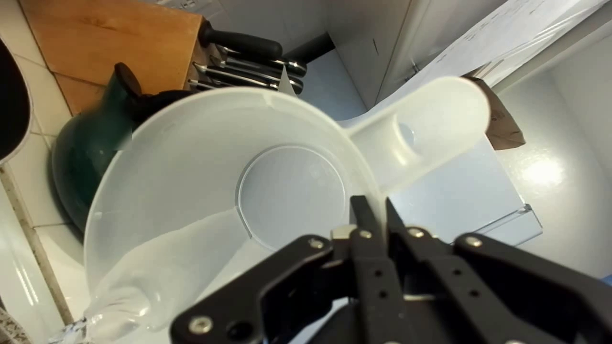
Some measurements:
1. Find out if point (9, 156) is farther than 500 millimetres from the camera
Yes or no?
no
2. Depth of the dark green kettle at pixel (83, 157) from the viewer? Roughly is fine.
37 centimetres, roughly.
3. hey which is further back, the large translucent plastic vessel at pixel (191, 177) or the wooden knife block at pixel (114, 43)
The wooden knife block is further.
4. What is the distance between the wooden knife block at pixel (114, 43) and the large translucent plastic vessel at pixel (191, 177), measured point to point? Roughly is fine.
It comes to 38 centimetres.
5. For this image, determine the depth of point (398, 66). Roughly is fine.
I'd estimate 64 centimetres.
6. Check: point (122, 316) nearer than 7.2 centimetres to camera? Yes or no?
no
